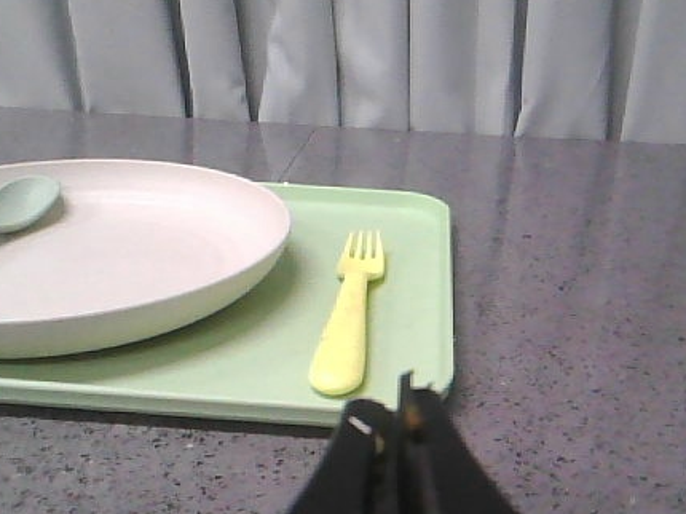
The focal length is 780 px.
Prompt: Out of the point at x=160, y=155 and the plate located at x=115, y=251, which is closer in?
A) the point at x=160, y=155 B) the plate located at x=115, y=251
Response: B

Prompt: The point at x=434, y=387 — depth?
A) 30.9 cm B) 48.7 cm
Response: A

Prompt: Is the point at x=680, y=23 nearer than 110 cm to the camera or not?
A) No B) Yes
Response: B

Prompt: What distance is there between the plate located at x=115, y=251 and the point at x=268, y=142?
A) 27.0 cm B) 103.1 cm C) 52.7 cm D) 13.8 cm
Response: A

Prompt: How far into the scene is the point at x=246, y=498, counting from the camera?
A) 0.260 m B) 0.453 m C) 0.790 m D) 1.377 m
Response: A

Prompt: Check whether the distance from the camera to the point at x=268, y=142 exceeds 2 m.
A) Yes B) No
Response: B

